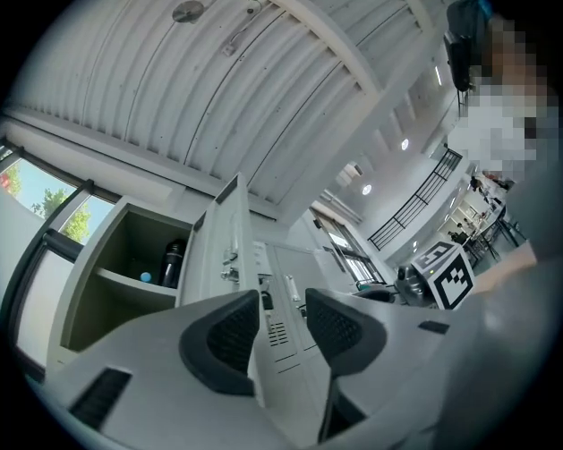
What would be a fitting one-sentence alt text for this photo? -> A fisheye view past a gripper's dark-padded fingers shows an open cabinet and a bright room with a ribbed white ceiling.
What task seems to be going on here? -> Possibly opening or reaching into a cabinet with a gripper
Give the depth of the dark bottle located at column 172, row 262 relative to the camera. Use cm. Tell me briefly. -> It's roughly 36.2 centimeters from the lens.
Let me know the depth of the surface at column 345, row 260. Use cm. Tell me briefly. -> I'd estimate 298.1 centimeters.
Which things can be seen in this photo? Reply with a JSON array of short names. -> ["gripper fingers", "open cabinet", "dark bottle", "small blue object", "windows", "black railing", "ceiling lights", "black-and-white square marker", "person"]
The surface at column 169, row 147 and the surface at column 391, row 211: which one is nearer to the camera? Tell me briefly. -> The surface at column 169, row 147.
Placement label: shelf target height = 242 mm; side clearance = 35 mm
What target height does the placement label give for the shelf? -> 242 mm
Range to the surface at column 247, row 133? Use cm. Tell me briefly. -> It's about 111.4 centimeters away.
